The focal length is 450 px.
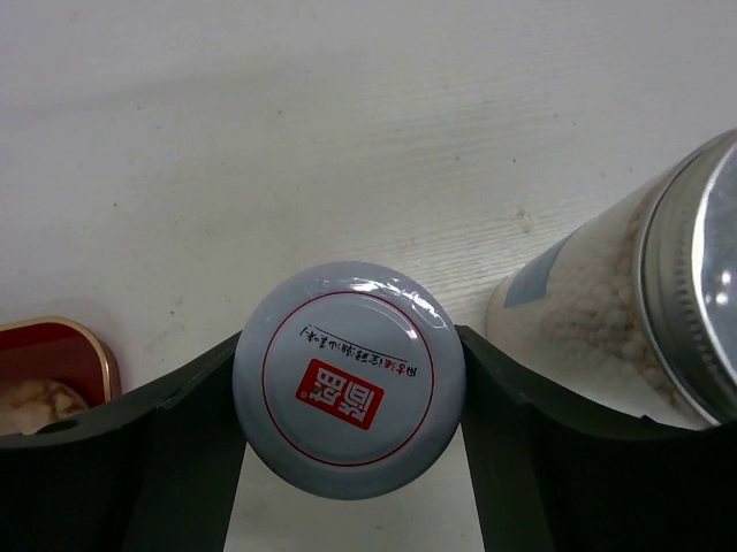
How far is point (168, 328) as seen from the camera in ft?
0.719

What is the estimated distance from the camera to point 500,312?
0.580ft

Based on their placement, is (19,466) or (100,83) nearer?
(19,466)

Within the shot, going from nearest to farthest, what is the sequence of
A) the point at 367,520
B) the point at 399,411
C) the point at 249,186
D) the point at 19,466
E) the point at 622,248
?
the point at 19,466, the point at 622,248, the point at 399,411, the point at 367,520, the point at 249,186

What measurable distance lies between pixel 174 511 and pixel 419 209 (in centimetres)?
16.8

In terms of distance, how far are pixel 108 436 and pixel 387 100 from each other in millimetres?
206

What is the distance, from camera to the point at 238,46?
240 mm

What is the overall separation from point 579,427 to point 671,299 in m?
0.024

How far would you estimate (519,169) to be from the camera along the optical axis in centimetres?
22.0

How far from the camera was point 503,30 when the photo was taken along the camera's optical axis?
232 millimetres

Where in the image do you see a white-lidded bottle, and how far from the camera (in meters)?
(348, 385), 0.114 meters

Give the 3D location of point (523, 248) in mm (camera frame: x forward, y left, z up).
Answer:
(215, -73, 15)

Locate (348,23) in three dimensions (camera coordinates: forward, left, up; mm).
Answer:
(238, 12, 136)

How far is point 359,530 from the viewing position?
200 millimetres

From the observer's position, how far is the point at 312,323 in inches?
4.58

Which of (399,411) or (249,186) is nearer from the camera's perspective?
(399,411)

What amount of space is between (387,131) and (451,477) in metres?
0.168

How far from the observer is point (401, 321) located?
0.380 feet

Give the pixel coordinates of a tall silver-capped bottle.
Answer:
(599, 299)
